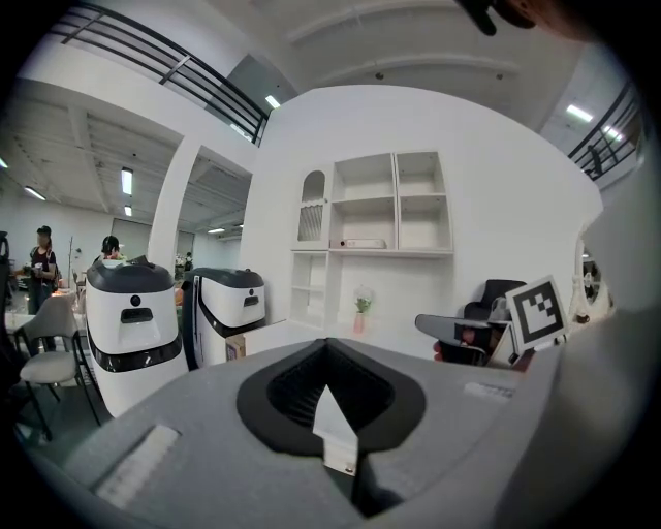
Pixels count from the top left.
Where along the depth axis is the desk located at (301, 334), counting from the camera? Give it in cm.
89.7 cm.
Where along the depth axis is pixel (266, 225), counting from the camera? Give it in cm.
161.3 cm.
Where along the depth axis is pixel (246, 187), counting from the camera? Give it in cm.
255.1 cm.
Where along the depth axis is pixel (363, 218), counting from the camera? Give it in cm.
115.7 cm.
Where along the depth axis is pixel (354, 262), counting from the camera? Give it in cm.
116.8 cm.
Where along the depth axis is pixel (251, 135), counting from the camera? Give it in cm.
190.5 cm.
